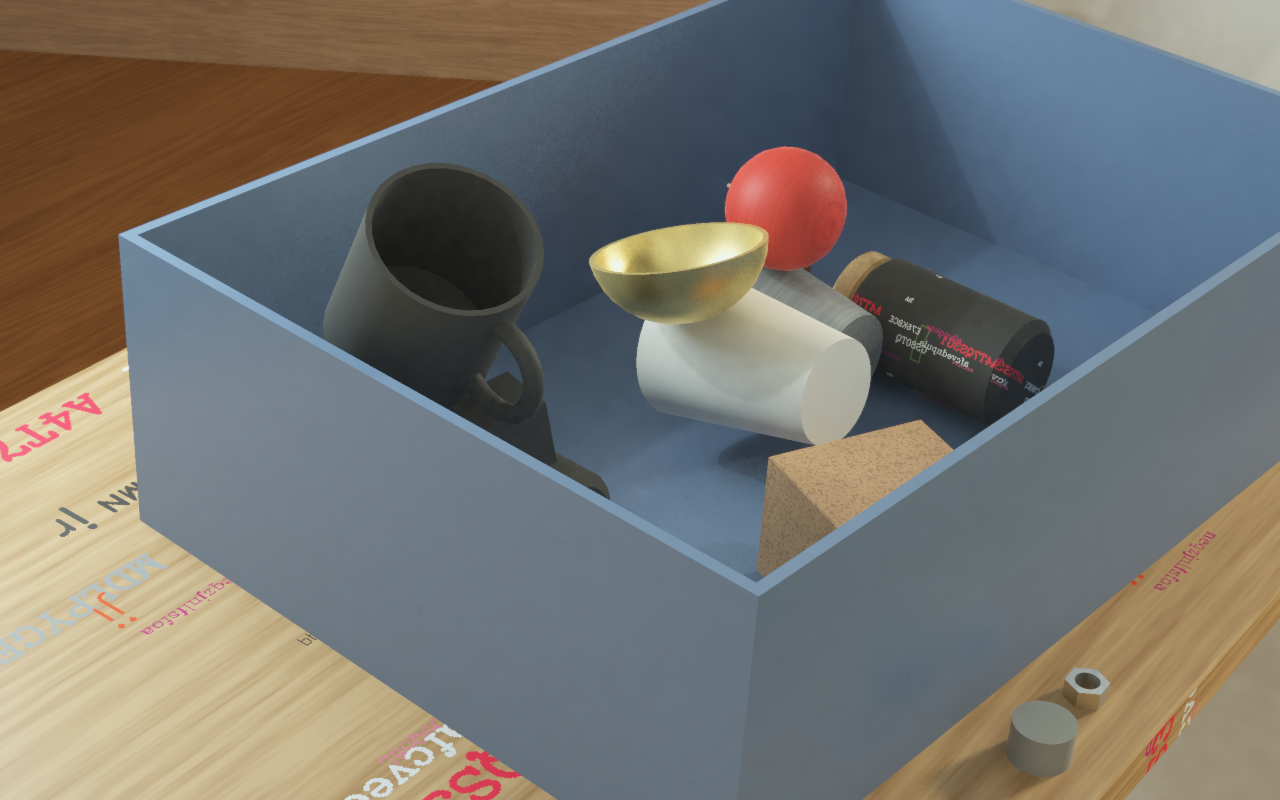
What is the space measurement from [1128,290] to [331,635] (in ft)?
1.971

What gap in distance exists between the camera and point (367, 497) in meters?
1.031

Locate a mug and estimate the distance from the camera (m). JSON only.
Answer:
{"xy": [446, 263], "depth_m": 1.100}

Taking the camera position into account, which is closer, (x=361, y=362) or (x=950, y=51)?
(x=361, y=362)

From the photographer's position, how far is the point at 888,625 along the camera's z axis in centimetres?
97.7

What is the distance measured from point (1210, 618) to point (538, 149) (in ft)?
1.506

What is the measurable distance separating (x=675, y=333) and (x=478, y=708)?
256 mm

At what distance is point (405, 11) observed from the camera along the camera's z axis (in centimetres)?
385.1

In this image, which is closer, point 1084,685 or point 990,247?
point 1084,685

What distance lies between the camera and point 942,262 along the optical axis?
1465 millimetres

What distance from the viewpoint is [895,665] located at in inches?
39.33

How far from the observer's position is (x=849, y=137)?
1.541m

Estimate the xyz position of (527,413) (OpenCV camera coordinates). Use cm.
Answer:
(-5.2, 0.6, 103.4)

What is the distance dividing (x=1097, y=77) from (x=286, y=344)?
0.598 metres

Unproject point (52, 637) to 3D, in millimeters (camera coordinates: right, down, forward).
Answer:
(-286, 116, 1095)

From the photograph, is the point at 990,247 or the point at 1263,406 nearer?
the point at 1263,406

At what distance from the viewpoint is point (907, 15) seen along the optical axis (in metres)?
1.469

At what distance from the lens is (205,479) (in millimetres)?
1121

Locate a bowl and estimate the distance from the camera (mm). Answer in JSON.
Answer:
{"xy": [682, 286], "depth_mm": 1128}
